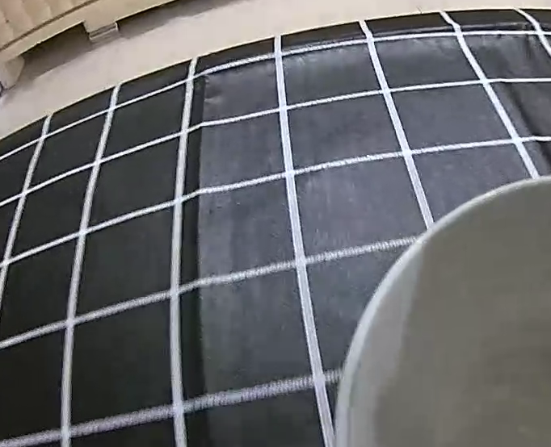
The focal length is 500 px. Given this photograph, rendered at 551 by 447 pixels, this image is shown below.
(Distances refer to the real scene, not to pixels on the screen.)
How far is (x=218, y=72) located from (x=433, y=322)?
0.217 m

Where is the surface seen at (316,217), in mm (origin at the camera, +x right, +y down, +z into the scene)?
(16, -2, 196)

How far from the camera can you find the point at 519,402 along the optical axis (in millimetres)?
110

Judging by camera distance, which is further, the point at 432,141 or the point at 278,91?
the point at 278,91

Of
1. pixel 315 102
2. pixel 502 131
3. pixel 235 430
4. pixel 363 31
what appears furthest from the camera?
pixel 363 31

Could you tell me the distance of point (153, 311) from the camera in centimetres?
18.7

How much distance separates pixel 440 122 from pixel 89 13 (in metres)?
1.360

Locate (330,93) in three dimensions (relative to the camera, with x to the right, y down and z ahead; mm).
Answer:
(24, -66, 244)

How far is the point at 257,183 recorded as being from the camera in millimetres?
215

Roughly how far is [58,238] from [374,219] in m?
0.150

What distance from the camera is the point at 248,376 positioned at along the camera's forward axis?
16.1 centimetres

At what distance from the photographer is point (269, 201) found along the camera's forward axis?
0.677 feet

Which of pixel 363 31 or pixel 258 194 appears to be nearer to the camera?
pixel 258 194

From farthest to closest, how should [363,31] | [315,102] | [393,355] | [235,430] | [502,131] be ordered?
1. [363,31]
2. [315,102]
3. [502,131]
4. [235,430]
5. [393,355]

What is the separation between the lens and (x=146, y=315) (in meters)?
0.186

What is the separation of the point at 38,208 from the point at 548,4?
1293mm

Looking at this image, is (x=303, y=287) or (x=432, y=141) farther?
(x=432, y=141)

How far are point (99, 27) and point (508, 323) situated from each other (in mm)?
1476

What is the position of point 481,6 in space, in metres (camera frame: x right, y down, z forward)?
(0.457, -0.576, 1.088)

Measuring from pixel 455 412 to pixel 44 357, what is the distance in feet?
0.538

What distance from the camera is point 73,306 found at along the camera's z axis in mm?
200

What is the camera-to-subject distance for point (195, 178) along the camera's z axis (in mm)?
226

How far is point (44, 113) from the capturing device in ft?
3.838
